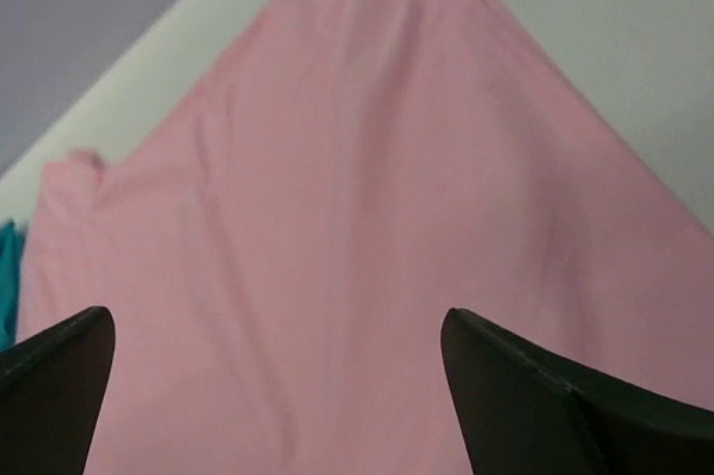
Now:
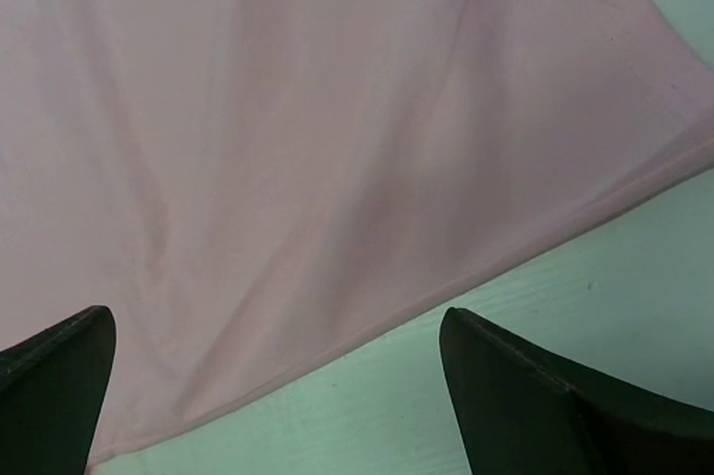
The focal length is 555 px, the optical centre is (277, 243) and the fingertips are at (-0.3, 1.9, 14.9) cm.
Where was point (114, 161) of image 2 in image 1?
[248, 368]
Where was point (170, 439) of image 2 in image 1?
out of view
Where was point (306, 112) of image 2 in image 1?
[414, 334]
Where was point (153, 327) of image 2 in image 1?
out of view
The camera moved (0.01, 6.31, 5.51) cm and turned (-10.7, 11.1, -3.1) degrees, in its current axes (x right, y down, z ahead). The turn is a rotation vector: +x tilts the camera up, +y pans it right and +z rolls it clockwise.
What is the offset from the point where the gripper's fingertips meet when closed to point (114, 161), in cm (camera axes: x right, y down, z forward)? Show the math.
Match in image 1: (248, 368)
Lens distortion: small
Without the rotation = (248, 368) rotated by (10.7, -11.1, 3.1) degrees = (135, 259)
Parallax in y = 259 - 161 = 98 px
Pixels from centre = 259 - 243 = 16 px
Depth = (focal length × move down - pixels from centre × move ahead) / parallax = (555 × 6.31 - 16 × 5.51) / 98 = (3502.05 - 88.16) / 98 = 3413.89 / 98 = 34.8 cm
Right of the camera = (x - centre x) × depth / focal length = (114 - 277) × 34.8 / 555 = -10.2 cm
Down from the camera = (y - centre y) × depth / focal length = (161 - 243) × 34.8 / 555 = -5.1 cm
Offset = (right, down, depth) - fingertips = (-10.2, -5.1, 34.8) - (-0.3, 1.9, 14.9) = (-9.9, -7.0, 19.9) cm
Would closing now pinch that exact spot? no
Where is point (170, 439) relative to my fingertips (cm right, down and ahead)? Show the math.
Match in image 1: out of view, so can't triangulate
Depth ≈ 30.5 cm
Right of the camera = (x - centre x) × depth / focal length = (170 - 277) × 30.5 / 555 = -5.9 cm
Down from the camera = (y - centre y) × depth / focal length = (439 - 243) × 30.5 / 555 = 10.8 cm
Offset = (right, down, depth) - fingertips = (-5.9, 10.8, 30.5) - (-0.3, 1.9, 14.9) = (-5.6, 8.9, 15.6) cm
Would closing now pinch that exact spot? no
